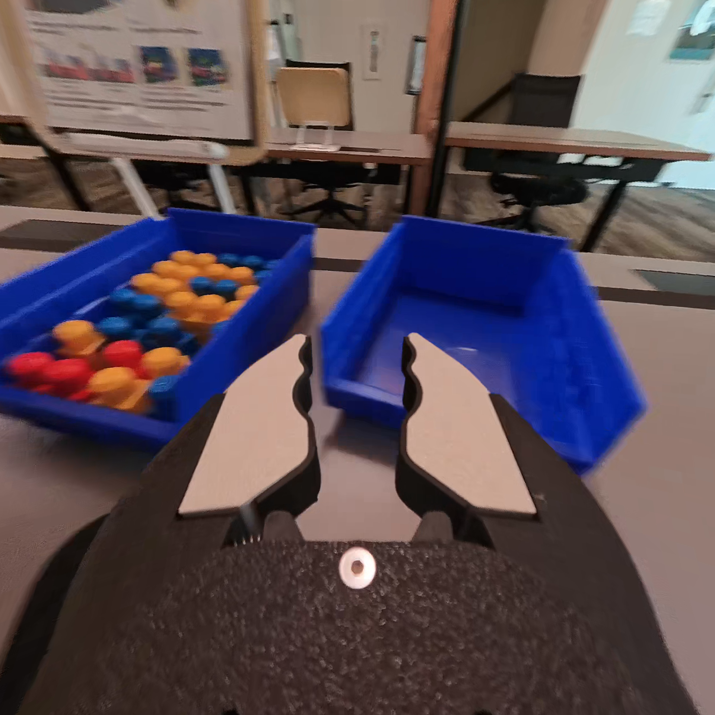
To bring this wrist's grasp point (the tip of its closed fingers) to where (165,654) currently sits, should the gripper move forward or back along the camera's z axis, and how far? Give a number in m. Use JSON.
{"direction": "back", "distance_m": 0.103}

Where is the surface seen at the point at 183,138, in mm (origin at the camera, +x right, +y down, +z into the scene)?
(-231, -289, 397)

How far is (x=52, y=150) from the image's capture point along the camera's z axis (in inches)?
73.17

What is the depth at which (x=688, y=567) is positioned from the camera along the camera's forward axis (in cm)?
20.7

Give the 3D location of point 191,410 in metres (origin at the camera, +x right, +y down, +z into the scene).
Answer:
(-0.116, 0.037, 0.209)

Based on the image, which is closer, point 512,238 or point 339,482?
point 339,482

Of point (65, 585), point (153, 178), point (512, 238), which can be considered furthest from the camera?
point (153, 178)

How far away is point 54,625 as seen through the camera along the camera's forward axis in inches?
6.32

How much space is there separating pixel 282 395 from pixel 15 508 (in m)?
0.282

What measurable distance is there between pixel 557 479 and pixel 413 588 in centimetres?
4.3

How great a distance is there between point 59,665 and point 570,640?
7.2 centimetres

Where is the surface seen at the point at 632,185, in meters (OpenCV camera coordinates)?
(3.604, -2.255, 3.936)

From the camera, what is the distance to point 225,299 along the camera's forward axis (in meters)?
0.349

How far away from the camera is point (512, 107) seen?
2013 mm

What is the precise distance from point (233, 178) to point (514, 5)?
4.731m

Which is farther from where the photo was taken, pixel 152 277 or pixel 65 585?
pixel 152 277

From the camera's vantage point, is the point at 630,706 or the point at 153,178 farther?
the point at 153,178

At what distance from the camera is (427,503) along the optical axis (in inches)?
2.78

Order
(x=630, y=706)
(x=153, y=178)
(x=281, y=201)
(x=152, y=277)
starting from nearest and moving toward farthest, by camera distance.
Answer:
(x=630, y=706)
(x=152, y=277)
(x=153, y=178)
(x=281, y=201)

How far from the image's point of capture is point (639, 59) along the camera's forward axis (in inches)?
126.11

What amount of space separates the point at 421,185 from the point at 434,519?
2.705m

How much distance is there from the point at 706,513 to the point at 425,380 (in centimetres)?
31.0

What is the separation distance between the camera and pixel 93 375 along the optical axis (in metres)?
0.259

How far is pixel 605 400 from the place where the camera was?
0.210 meters

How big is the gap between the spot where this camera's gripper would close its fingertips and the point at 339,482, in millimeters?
149

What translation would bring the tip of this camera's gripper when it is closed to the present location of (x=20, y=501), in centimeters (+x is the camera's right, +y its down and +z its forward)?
(-25.2, 11.7, 8.1)

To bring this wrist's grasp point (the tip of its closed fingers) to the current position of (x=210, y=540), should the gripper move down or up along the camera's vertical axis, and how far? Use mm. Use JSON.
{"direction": "down", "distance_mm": 43}
